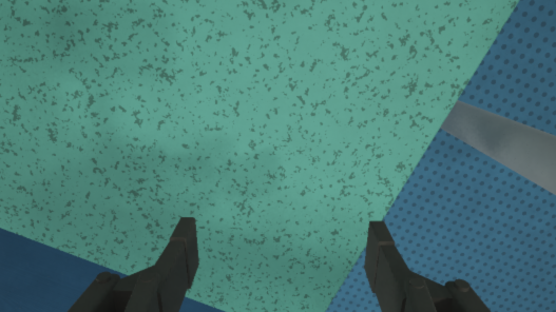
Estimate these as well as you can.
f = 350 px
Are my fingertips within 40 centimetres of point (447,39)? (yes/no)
yes
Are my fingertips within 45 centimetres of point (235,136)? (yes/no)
yes
